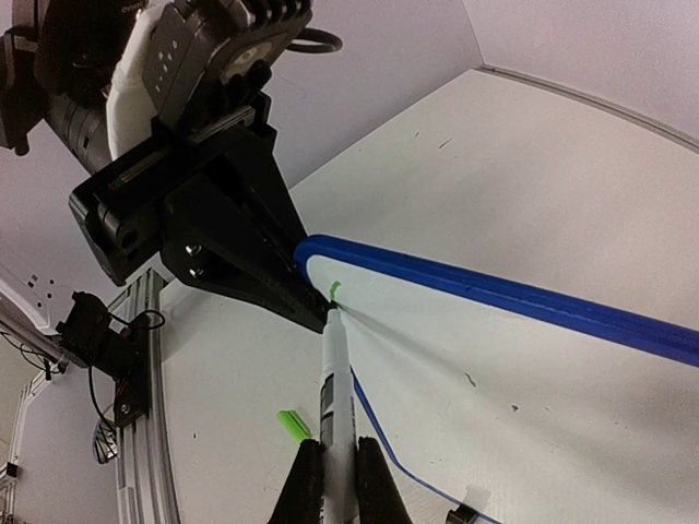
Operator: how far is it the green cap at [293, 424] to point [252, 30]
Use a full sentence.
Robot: The distance of the green cap at [293, 424] from point [252, 30] is about 0.328 m.
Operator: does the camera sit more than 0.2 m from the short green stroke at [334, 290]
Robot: No
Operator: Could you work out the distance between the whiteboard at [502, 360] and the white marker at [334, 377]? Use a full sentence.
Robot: A straight line from the whiteboard at [502, 360] to the white marker at [334, 377] would be 0.049 m long.
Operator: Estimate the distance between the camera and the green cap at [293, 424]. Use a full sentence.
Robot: The distance between the lens and the green cap at [293, 424] is 0.330 m.
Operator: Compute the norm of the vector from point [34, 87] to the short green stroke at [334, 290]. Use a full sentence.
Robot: Point [34, 87] and the short green stroke at [334, 290] sit about 0.198 m from each other.
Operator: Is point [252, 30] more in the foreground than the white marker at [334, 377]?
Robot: Yes
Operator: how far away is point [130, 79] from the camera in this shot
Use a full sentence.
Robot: Measured from the camera, point [130, 79] is 0.097 m away.
